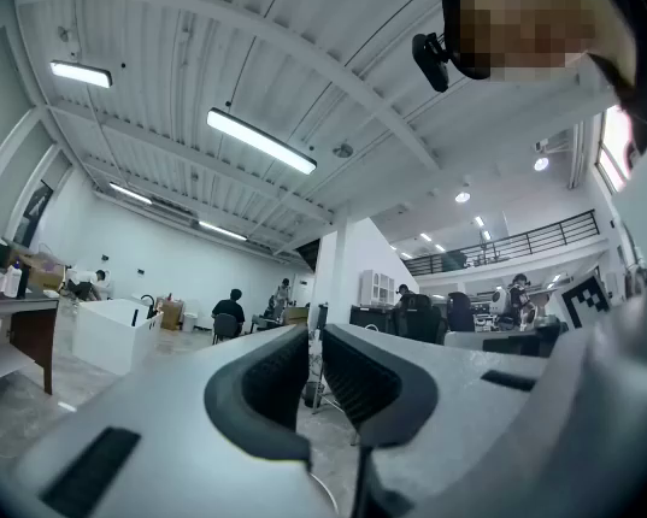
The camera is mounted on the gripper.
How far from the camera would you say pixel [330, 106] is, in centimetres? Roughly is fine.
It's roughly 129 centimetres from the lens.
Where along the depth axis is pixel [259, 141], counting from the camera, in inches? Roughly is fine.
54 inches from the camera.
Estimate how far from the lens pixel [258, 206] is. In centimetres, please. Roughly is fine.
It's about 315 centimetres away.
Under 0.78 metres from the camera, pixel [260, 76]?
No
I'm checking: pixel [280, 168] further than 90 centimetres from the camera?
Yes
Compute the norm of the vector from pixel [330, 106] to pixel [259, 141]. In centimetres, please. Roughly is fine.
roughly 72 centimetres
